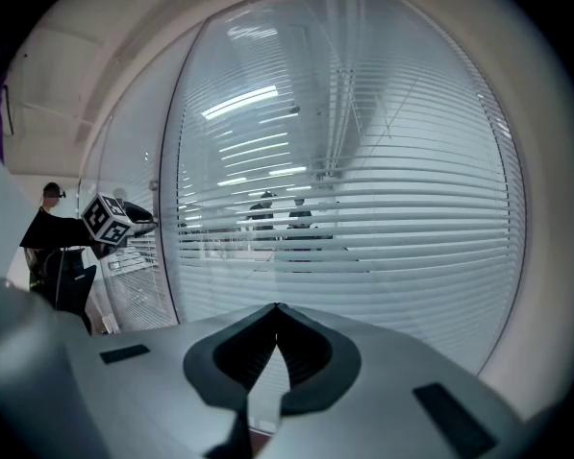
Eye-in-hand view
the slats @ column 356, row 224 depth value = 233 mm.
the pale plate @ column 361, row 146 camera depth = Not found.
